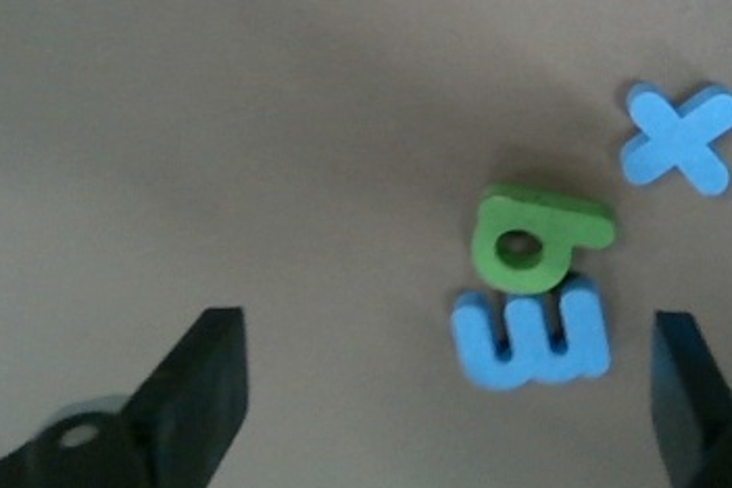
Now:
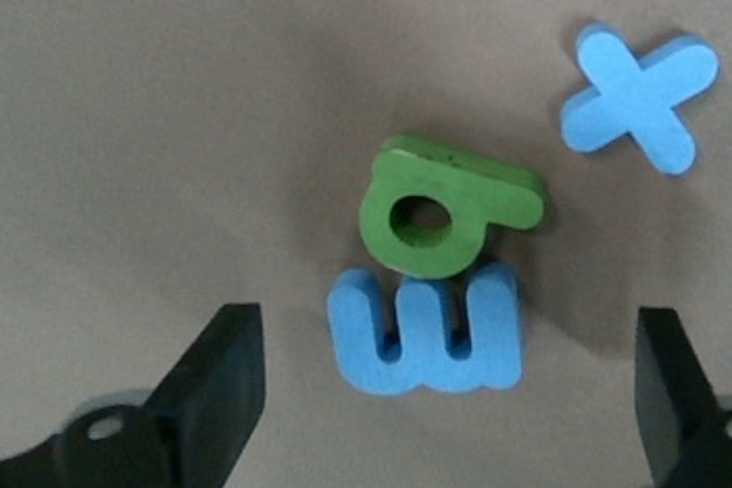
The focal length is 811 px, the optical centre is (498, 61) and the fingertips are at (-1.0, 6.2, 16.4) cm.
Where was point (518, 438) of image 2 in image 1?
[612, 416]
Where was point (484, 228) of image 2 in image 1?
[570, 250]
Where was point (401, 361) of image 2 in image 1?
[513, 362]
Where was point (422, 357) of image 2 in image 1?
[529, 357]
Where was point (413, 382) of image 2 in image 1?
[524, 377]
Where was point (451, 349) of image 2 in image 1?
[552, 349]
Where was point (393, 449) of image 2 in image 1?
[512, 433]
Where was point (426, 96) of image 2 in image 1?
[515, 151]
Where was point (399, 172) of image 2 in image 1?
[499, 213]
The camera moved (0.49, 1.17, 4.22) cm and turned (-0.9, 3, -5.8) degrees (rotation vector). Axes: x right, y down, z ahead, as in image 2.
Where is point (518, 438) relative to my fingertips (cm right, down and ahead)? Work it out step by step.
Same point in image 1: (612, 416)
Lens distortion: small
Corrected for the turn = (612, 416) rotated by (0.9, -3, 5.8) degrees = (533, 407)
Parallax in y = 407 - 438 = -31 px
Pixels from centre = 407 - 61 = 346 px
Depth = (focal length * move down - pixels from centre * move ahead) / parallax = (811 * 1.17 - 346 * 4.22) / (-31) = (948.87 - 1460.12) / (-31) = -511.25 / (-31) = 16.5 cm
Right of the camera = (x - centre x) * depth / focal length = (518 - 498) * 16.5 / 811 = 0.4 cm
Down from the camera = (y - centre y) * depth / focal length = (438 - 61) * 16.5 / 811 = 7.7 cm
Offset = (right, down, depth) - fingertips = (0.4, 7.7, 16.5) - (-1.0, 6.2, 16.4) = (1.4, 1.5, 0.1) cm
Would closing now pinch that exact spot? maybe
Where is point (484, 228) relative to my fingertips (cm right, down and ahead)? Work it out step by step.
Same point in image 1: (570, 250)
Lens distortion: small
Corrected for the turn = (570, 250) rotated by (0.9, -3, 5.8) degrees = (509, 240)
Parallax in x = 509 - 484 = 25 px
Pixels from centre = 509 - 498 = 11 px
Depth = (focal length * move right - pixels from centre * move ahead) / parallax = (811 * 0.49 - 11 * 4.22) / 25 = (397.39 - 46.42) / 25 = 350.97 / 25 = 14.0 cm
Right of the camera = (x - centre x) * depth / focal length = (484 - 498) * 14.0 / 811 = -0.2 cm
Down from the camera = (y - centre y) * depth / focal length = (228 - 61) * 14.0 / 811 = 2.9 cm
Offset = (right, down, depth) - fingertips = (-0.2, 2.9, 14.0) - (-1.0, 6.2, 16.4) = (0.8, -3.3, -2.4) cm
Would closing now pinch that exact spot? no
